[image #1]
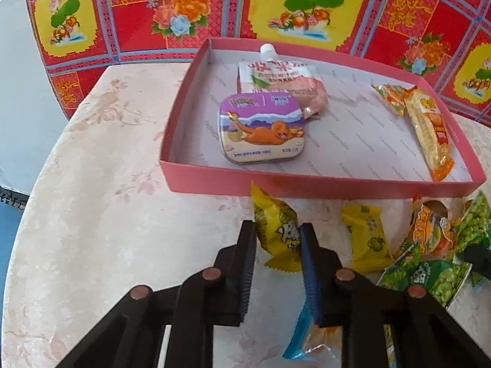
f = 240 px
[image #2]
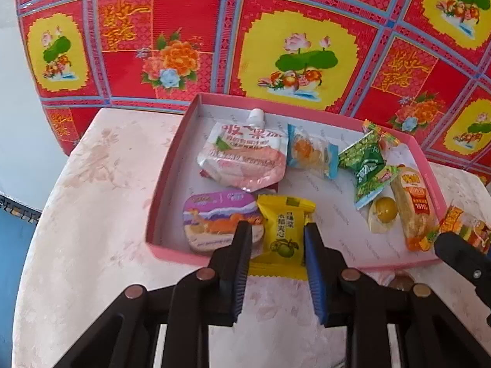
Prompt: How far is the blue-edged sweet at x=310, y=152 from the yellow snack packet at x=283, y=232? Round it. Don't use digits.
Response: twelve centimetres

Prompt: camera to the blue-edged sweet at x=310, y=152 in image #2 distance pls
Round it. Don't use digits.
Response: twenty-two centimetres

